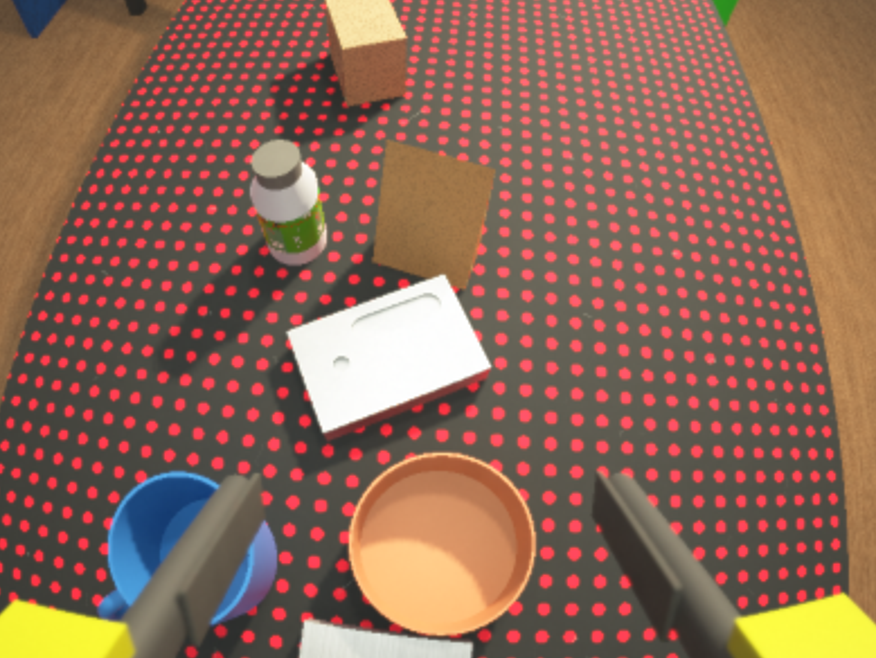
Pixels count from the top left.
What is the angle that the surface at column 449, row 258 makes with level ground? 70°
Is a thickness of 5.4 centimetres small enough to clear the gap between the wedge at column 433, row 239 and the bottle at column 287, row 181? no
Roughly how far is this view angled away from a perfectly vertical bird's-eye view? 25°
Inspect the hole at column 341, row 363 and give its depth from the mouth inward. 0.6 centimetres
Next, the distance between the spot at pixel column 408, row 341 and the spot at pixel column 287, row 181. 12.3 centimetres
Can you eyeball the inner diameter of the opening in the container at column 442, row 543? 9.6 centimetres
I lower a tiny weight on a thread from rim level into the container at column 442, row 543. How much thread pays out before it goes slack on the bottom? 3.6 centimetres
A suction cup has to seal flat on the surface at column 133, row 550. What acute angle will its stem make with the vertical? 88°
